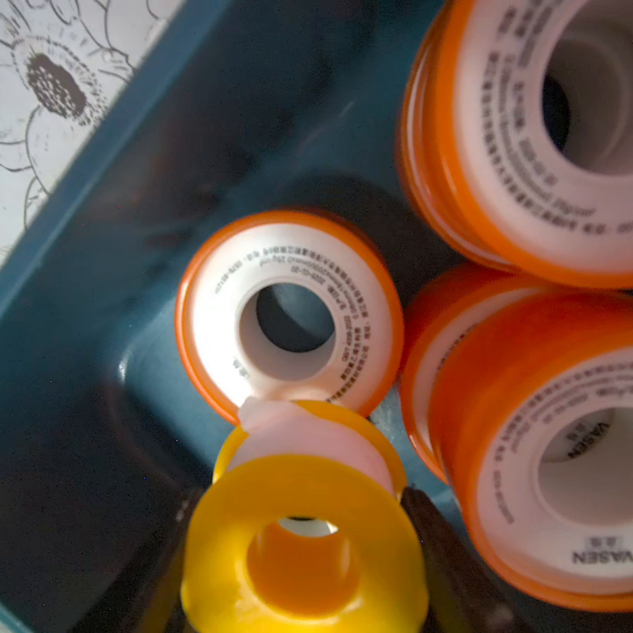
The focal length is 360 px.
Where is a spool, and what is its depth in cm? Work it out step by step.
Position in the image: (305, 251)
Edge pixels: (175, 322), (400, 307)
Size in the image = sqrt((400 - 175)^2 + (322 - 307)^2) = 225 px
Real size ≈ 6.5 cm
Depth = focal length * real size / size in the image = 360 * 6.5 / 225 = 10.4 cm
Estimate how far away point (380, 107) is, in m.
0.110
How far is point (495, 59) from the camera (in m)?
0.065
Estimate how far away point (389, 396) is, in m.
0.134
